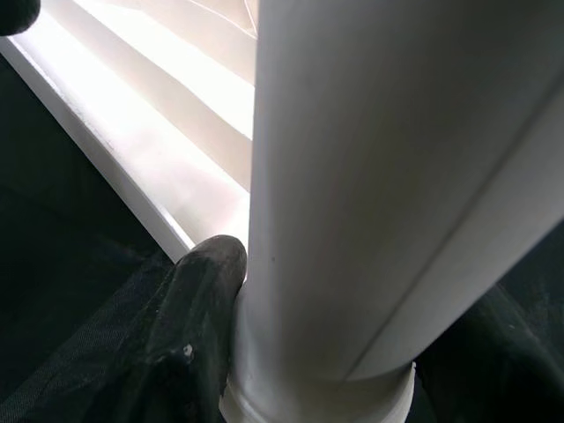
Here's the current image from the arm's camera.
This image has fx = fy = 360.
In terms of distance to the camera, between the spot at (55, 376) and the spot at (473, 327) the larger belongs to the spot at (55, 376).
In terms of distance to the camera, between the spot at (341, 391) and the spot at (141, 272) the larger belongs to the spot at (141, 272).
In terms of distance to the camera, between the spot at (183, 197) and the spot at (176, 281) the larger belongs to the spot at (183, 197).
